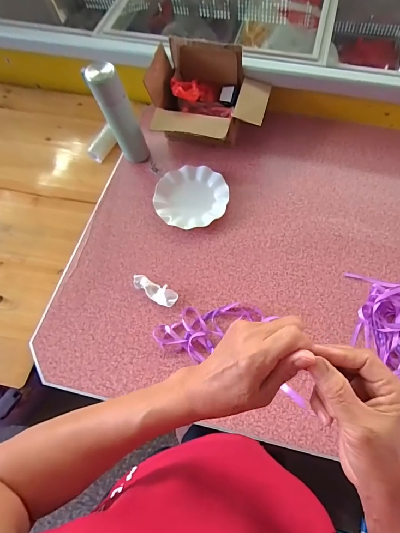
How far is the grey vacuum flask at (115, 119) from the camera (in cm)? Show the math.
Opposite edges: (94, 62), (103, 160)
Actual size ≈ 23.2 cm
Apparent size = √((103 − 94)² + (160 − 62)²) = 98 px
Focal length ≈ 320 px
Depth = focal length × actual size ÷ apparent size = 320 × 23.2 ÷ 98 = 75.8 cm
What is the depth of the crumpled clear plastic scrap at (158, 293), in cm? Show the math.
Opposite edges: (133, 275), (176, 301)
Actual size ≈ 11.4 cm
Apparent size = √((176 − 133)² + (301 − 275)²) = 50 px
Depth = focal length × actual size ÷ apparent size = 320 × 11.4 ÷ 50 = 73.0 cm
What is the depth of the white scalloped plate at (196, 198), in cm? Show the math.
Opposite edges: (152, 198), (229, 197)
Actual size ≈ 19.5 cm
Apparent size = √((229 − 152)² + (198 − 197)²) = 77 px
Depth = focal length × actual size ÷ apparent size = 320 × 19.5 ÷ 77 = 81.0 cm
